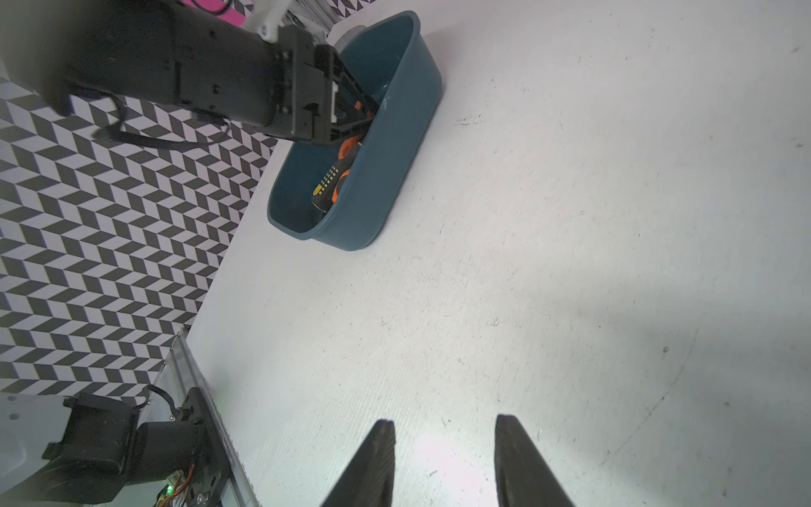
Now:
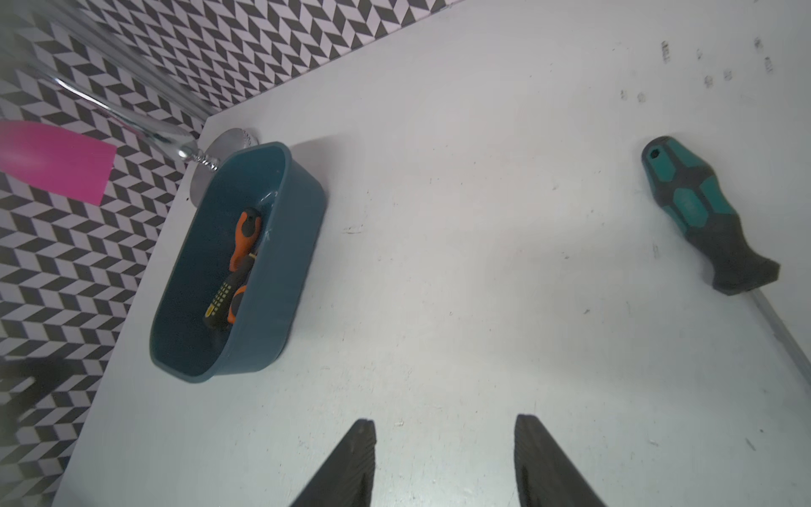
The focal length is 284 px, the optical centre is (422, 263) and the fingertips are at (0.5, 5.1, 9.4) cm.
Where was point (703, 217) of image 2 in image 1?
out of view
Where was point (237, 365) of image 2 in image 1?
[333, 238]
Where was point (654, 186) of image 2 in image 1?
out of view
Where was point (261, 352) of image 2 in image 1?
[356, 233]
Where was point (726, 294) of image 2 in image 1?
out of view
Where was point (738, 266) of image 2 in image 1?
out of view
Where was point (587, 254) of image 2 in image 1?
out of view
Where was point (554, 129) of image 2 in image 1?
out of view
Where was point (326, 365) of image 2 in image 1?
[418, 254]
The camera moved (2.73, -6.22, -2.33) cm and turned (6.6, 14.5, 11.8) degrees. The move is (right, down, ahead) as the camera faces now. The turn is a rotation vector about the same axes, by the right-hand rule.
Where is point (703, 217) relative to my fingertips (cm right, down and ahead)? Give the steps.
In image 1: out of view, so can't triangulate
Depth by eye ≈ 15.8 cm
Right of the camera = (x - centre x) * depth / focal length = (703 - 422) * 15.8 / 284 = 15.6 cm
Down from the camera = (y - centre y) * depth / focal length = (217 - 263) * 15.8 / 284 = -2.6 cm
From the fingertips = (right, down, depth) - fingertips = (15.6, -2.6, 15.8) - (0.5, 5.1, 9.4) = (15.1, -7.7, 6.4) cm
Between the fingers? no
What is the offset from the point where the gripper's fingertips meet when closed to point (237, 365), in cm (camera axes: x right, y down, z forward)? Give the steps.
In image 1: (333, 238)
Lens distortion: small, but non-square pixels can throw off triangulation
Depth by eye ≈ 26.8 cm
Right of the camera ≈ -17.7 cm
Down from the camera ≈ 9.0 cm
From the fingertips = (right, down, depth) - fingertips = (-17.7, 9.0, 26.8) - (0.5, 5.1, 9.4) = (-18.2, 3.9, 17.4) cm
Between the fingers? no
